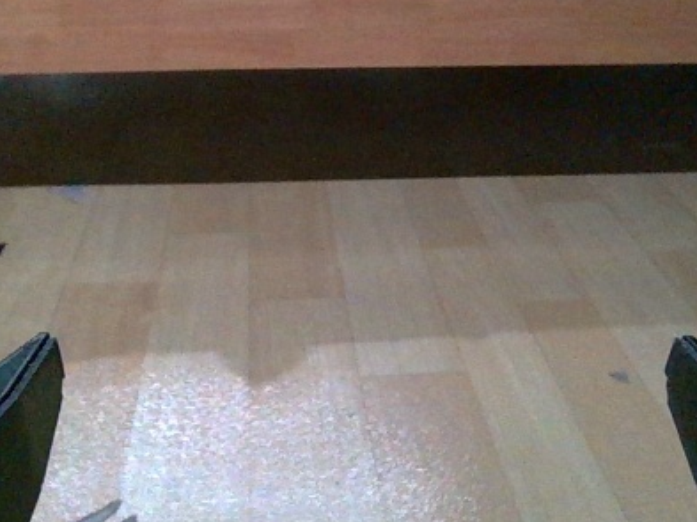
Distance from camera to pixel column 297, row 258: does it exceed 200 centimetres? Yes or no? no
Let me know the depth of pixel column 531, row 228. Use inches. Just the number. 44.0
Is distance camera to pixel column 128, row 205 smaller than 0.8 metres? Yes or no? no
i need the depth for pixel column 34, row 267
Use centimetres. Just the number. 99.2
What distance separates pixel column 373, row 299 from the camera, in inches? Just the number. 38.7
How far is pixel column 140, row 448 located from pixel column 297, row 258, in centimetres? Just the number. 38.4
